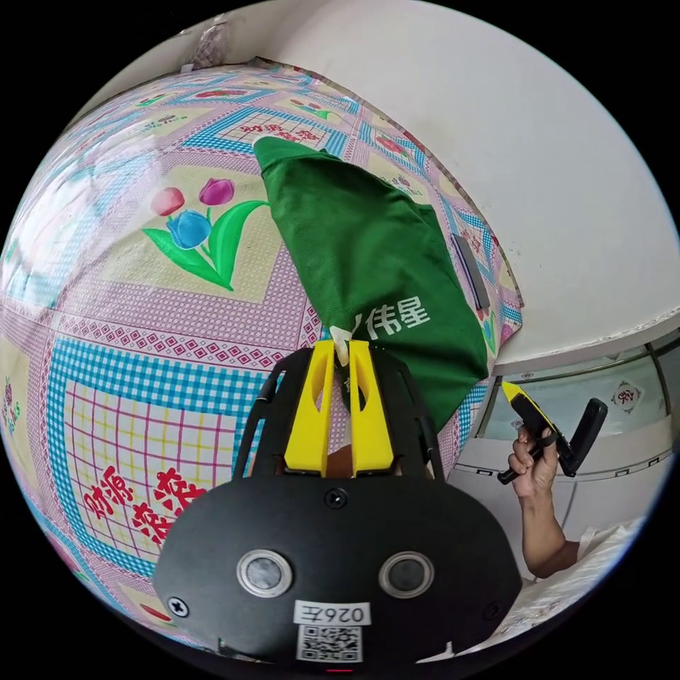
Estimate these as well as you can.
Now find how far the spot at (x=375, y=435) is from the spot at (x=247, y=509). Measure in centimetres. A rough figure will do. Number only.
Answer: 5
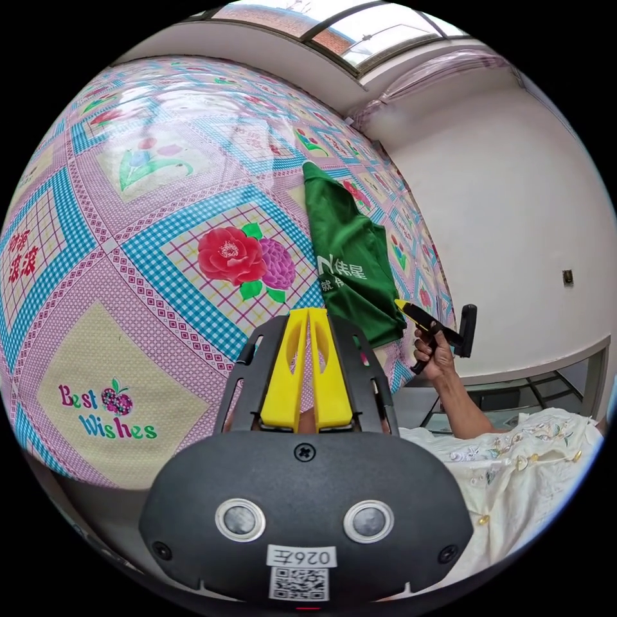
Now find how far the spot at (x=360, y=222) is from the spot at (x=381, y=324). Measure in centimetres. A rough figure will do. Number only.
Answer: 29
